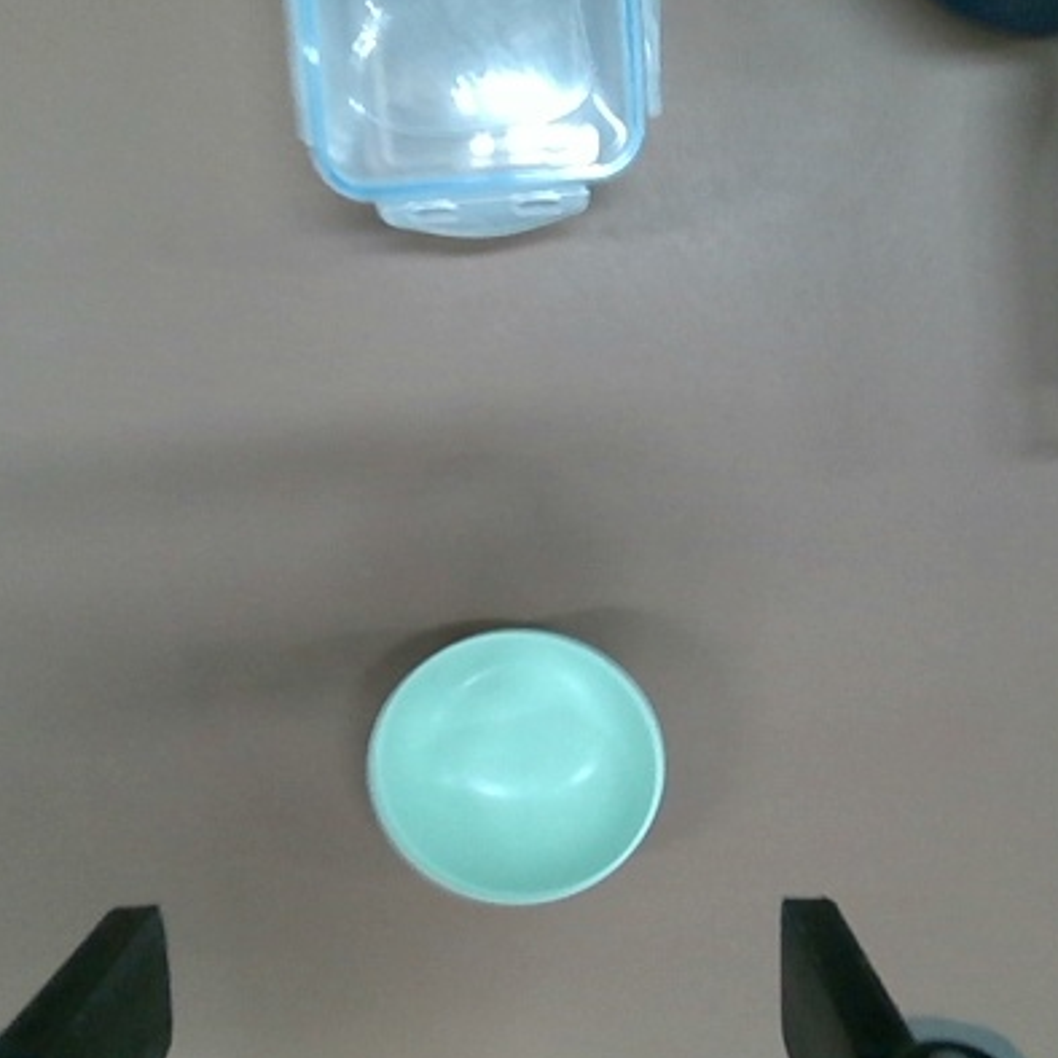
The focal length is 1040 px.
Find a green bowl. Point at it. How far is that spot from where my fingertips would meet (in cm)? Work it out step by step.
Where the fingertips would meet: pixel (475, 919), depth ≈ 16.4 cm
Green bowl: pixel (516, 750), depth ≈ 52.5 cm
Forward = object depth - fingertip depth = 52.5 - 16.4 = 36.1 cm
Right of the fingertips ≈ -0.3 cm
Down from the fingertips ≈ 4.6 cm
Straight-line distance = √(forward² + right² + down²) = √(36.1² + (-0.3)² + 4.6²) = 36.4 cm
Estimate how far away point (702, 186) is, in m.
0.476
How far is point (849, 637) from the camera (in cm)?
52.0
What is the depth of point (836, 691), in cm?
52.6
